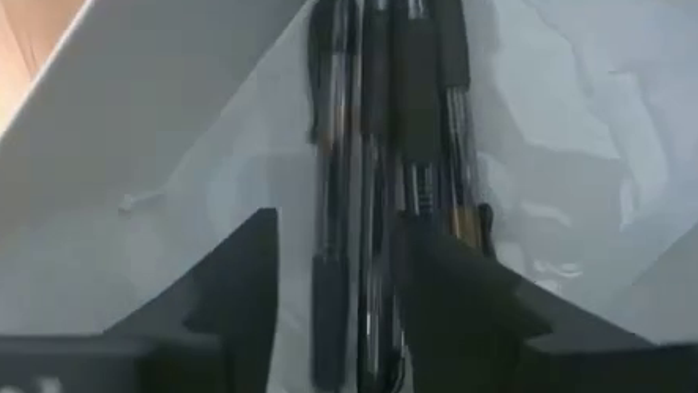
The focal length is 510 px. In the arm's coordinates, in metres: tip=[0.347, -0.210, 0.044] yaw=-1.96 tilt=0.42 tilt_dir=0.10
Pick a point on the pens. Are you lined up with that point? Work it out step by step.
Pens: at (378, 163)
Going straight down, the gripper lands at: (346, 224)
Error right in the image ≈ 0.010 m
Error up in the image ≈ 0.018 m
Image right, in the arm's axes = (cos(yaw), sin(yaw)) = (cos(-1.96), sin(-1.96)) = (-0.379, -0.925)
Image up, in the arm's axes = (-sin(yaw), cos(yaw)) = (0.925, -0.379)
Move = error right · image right + error up · image up = 0.010 · (-0.379, -0.925) + 0.018 · (0.925, -0.379) = (0.013, -0.016) m
Goal = tip + move = (0.347, -0.210) + (0.013, -0.016) = (0.360, -0.226) m
Distance to move = √(0.013² + (-0.016)²) = 0.021 m
Lined up (within 0.02 m)? 0.021 ≥ 0.02, so no
